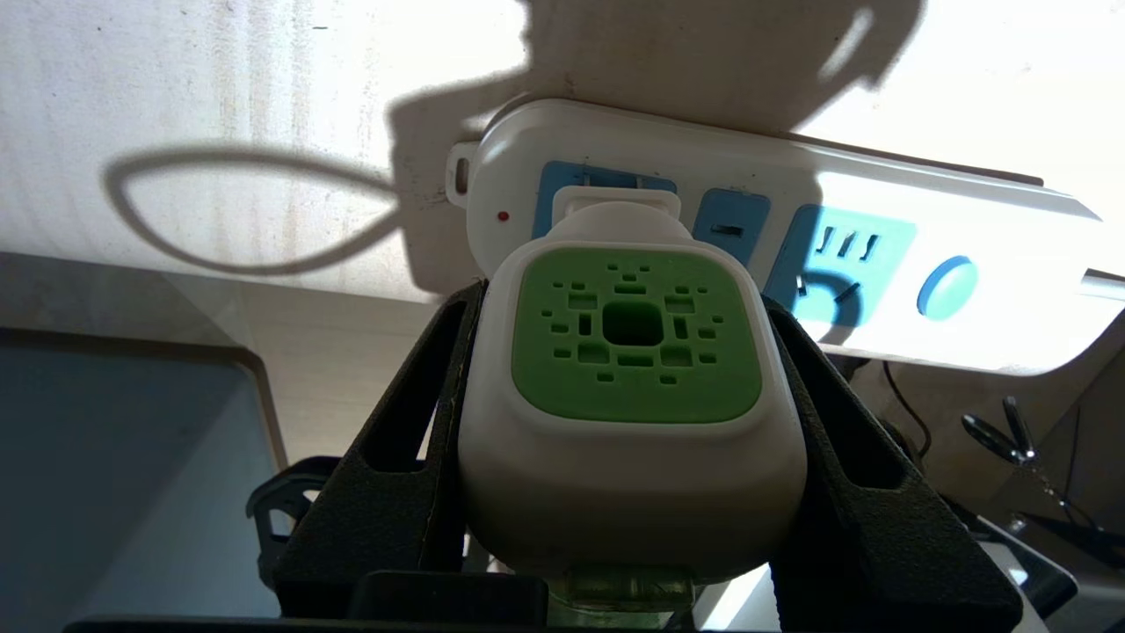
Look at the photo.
Teleop here, how wide is the round blue button at <951, 282> so I can set the jaws? Give it in mm.
20mm
What's the depth of the round blue button at <951, 282> in this frame? Give it in mm.
163mm
